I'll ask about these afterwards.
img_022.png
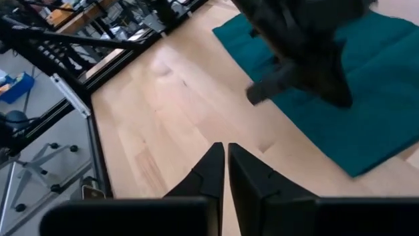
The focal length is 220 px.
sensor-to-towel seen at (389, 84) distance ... 282 millimetres
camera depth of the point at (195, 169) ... 75 millimetres
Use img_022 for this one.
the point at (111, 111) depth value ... 557 millimetres
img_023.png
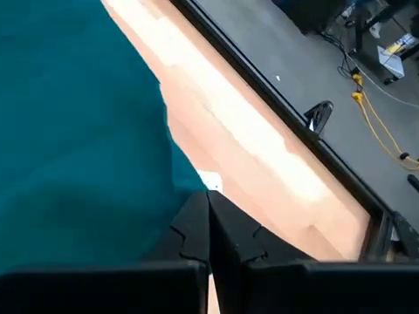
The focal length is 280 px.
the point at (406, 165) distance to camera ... 2291 millimetres
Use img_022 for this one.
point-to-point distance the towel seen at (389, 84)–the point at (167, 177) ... 343 millimetres
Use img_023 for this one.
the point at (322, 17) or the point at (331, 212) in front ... the point at (331, 212)
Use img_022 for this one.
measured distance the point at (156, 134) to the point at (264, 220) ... 385 millimetres
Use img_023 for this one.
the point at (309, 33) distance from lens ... 2347 millimetres
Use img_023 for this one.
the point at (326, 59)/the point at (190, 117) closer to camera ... the point at (190, 117)
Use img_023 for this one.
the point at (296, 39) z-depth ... 2254 millimetres
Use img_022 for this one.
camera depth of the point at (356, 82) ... 303 millimetres
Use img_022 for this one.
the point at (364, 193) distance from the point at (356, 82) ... 156 millimetres
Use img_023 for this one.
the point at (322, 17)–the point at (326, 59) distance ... 349 millimetres
